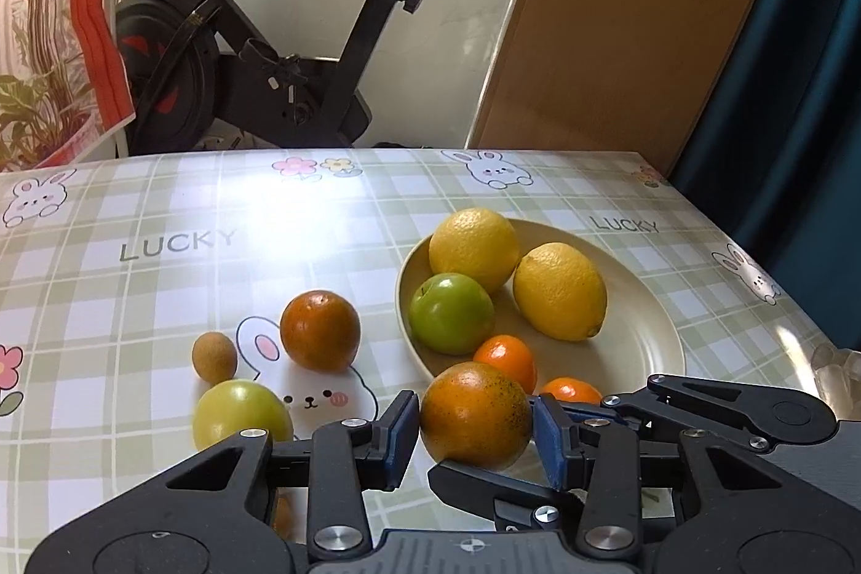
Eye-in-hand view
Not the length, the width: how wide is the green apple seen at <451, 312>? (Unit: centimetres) 4.8 centimetres
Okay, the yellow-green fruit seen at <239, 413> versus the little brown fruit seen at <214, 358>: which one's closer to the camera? the yellow-green fruit
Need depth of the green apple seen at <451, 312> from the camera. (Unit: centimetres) 24.4 centimetres
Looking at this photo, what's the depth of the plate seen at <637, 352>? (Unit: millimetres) 308 millimetres
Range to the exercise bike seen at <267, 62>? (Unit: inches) 27.2 inches
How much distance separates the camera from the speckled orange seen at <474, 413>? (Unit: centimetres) 13.7 centimetres
